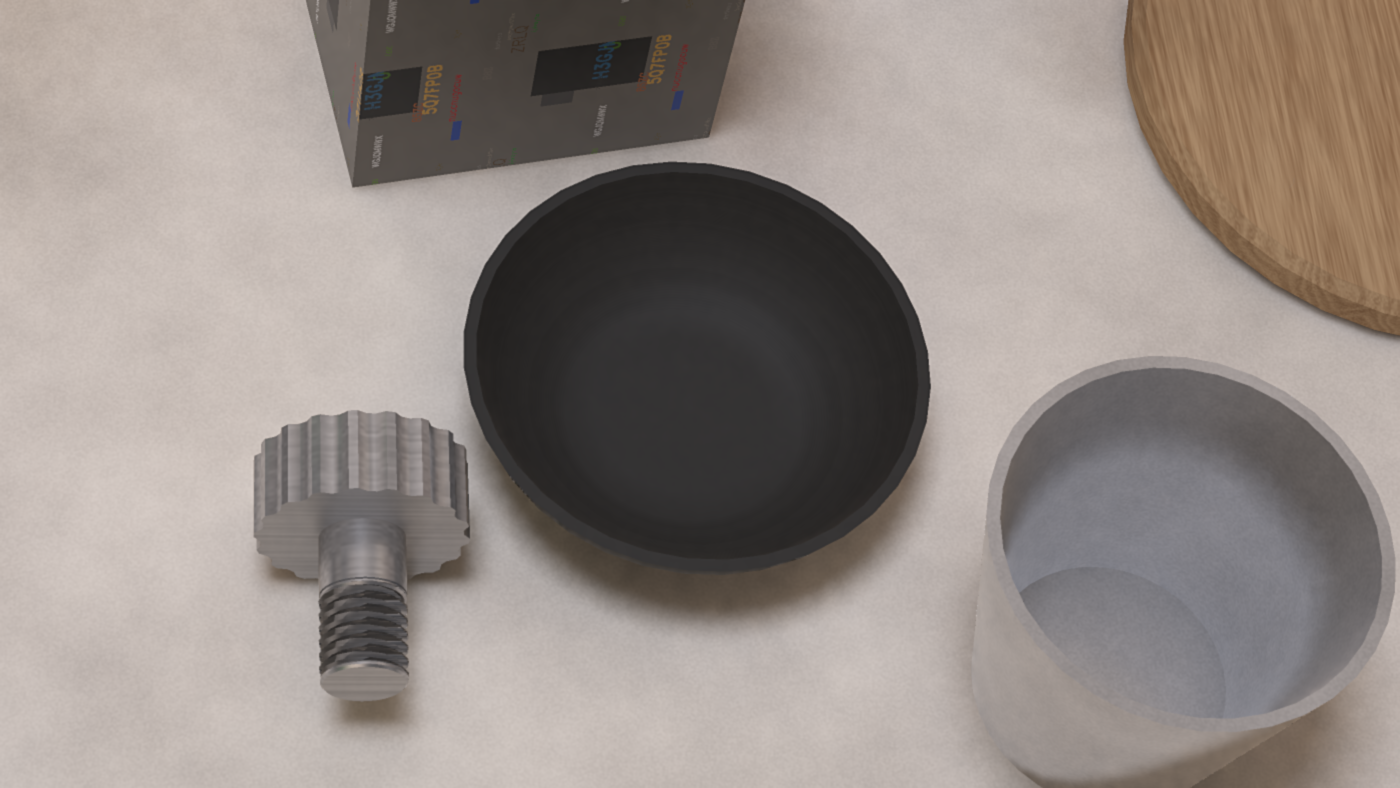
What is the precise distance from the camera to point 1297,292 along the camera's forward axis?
2.651 feet

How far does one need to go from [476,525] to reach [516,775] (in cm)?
6.3

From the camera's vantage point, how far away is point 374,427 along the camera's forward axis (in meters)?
0.70

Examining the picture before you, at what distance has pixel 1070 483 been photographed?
731mm

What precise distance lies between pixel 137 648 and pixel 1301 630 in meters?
0.26

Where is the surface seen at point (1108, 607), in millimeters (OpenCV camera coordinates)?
(96, 50, 756)

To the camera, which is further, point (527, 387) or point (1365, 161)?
point (1365, 161)

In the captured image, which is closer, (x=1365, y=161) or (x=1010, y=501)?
(x=1010, y=501)

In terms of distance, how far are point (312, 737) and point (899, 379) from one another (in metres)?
0.16

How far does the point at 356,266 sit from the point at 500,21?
2.97 inches

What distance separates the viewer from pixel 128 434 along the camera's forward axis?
74.6 centimetres

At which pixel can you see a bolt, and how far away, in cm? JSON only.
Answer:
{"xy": [361, 531], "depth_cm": 70.5}

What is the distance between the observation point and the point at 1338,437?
0.70 m

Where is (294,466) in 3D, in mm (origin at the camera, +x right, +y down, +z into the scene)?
(-88, 16, 702)

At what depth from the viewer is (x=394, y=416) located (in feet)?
2.31

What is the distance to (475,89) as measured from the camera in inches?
30.04

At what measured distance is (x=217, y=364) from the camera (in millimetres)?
758

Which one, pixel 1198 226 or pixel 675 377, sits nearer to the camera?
pixel 675 377
